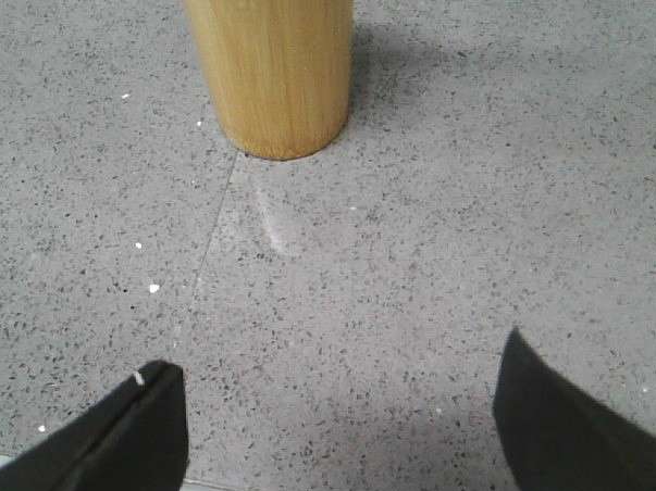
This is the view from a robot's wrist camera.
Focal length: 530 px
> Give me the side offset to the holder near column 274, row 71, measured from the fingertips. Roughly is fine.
left: 3cm
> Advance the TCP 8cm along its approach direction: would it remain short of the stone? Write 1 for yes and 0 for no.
1
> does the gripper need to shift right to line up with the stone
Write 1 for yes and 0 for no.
0
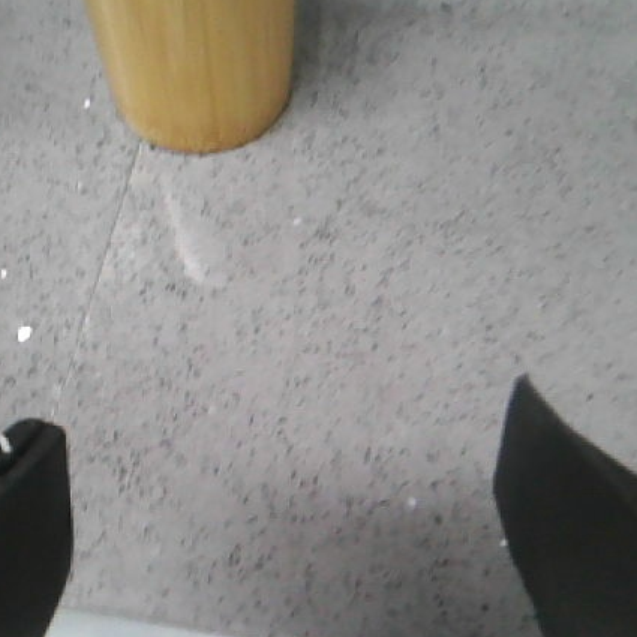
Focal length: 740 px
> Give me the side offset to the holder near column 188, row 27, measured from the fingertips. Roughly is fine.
left: 3cm
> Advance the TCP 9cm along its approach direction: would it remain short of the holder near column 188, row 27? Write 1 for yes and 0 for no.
1
